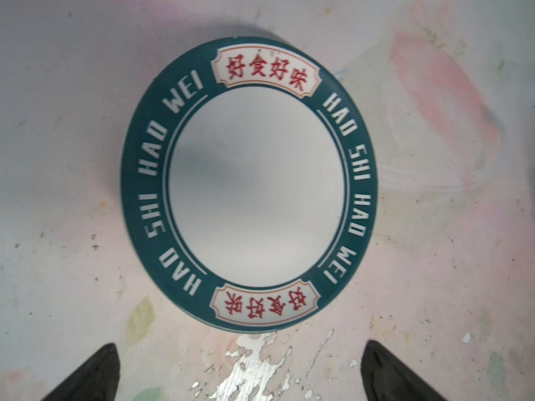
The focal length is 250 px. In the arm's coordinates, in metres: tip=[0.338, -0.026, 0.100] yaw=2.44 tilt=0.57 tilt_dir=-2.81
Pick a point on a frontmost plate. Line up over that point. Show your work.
Frontmost plate: at (249, 165)
Going straight down, the gripper lands at: (203, 297)
Error right in the image ~ 0.040 m
Error up in the image ~ 0.084 m
Image right, in the arm's axes = (cos(yaw), sin(yaw)) = (cos(2.44), sin(2.44)) = (-0.764, 0.645)
Image up, in the arm's axes = (-sin(yaw), cos(yaw)) = (-0.645, -0.764)
Move = error right * image right + error up * image up = 0.040 * (-0.764, 0.645) + 0.084 * (-0.645, -0.764) = (-0.085, -0.038) m
Target = tip + move = (0.338, -0.026) + (-0.085, -0.038) = (0.253, -0.064) m
Length of the move = sqrt((-0.085)**2 + (-0.038)**2) = 0.093 m
Lined up already (within 0.02 m)? 0.093 >= 0.02, so no
